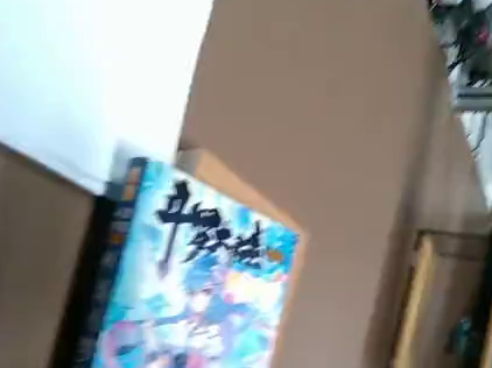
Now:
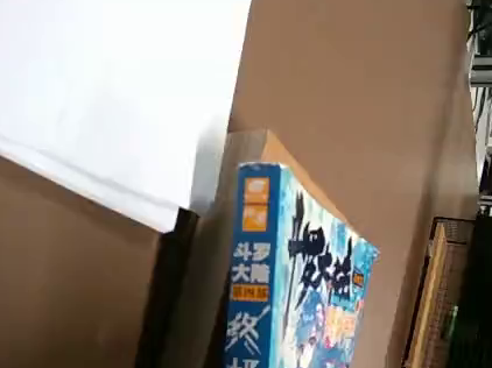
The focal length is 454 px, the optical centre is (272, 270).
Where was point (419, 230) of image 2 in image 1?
[398, 240]
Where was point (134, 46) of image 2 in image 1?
[109, 102]
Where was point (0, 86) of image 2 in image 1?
[35, 126]
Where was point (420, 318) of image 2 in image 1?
[406, 321]
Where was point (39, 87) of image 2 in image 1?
[54, 126]
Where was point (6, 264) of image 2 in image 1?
[34, 216]
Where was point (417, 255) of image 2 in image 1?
[399, 263]
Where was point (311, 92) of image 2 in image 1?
[254, 123]
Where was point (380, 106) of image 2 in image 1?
[333, 132]
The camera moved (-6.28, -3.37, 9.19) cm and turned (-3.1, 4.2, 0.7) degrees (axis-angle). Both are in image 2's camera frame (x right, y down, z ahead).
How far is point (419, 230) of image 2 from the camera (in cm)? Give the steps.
Match in image 1: (398, 240)
Lens distortion: small
With the camera's turn undone = (398, 240) rotated by (3.1, -4.2, -0.7) degrees = (363, 215)
Disparity in x = 363 − 419 = -56 px
Pixels from centre = 363 − 272 = 91 px
Depth = (focal length × move right − pixels from centre × move ahead) ÷ disparity = (454 × (-6.28) − 91 × 9.19) ÷ (-56) = (-2851.12 − 836.29) ÷ (-56) = -3687.41 ÷ (-56) = 65.8 cm
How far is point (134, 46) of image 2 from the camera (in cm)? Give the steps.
Match in image 1: (109, 102)
Lens distortion: small
With the camera's turn undone = (109, 102) rotated by (3.1, -4.2, -0.7) degrees = (64, 70)
Disparity in x = 64 − 134 = -70 px
Pixels from centre = 64 − 272 = -208 px
Depth = (focal length × move right − pixels from centre × move ahead) ÷ disparity = (454 × (-6.28) − (-208) × 9.19) ÷ (-70) = (-2851.12 − (-1911.52)) ÷ (-70) = -939.6 ÷ (-70) = 13.4 cm
